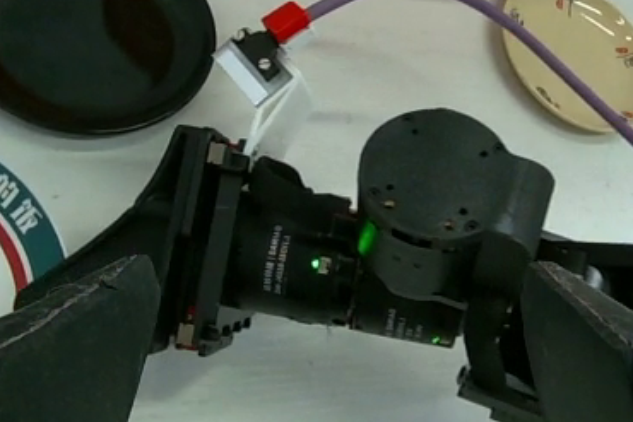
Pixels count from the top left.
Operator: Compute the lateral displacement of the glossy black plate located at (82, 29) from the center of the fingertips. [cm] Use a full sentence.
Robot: The lateral move that lines the hand up with the glossy black plate located at (82, 29) is 16.5 centimeters to the left.
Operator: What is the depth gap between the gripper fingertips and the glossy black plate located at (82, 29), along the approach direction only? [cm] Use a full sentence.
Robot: The approach depth from the fingertips to the glossy black plate located at (82, 29) is about 25.4 centimeters.
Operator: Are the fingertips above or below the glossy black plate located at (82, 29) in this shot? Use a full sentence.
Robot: In the shot, the fingertips are below the glossy black plate located at (82, 29).
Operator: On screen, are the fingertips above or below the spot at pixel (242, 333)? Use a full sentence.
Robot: In the 2D image, the fingertips are above the spot at pixel (242, 333).
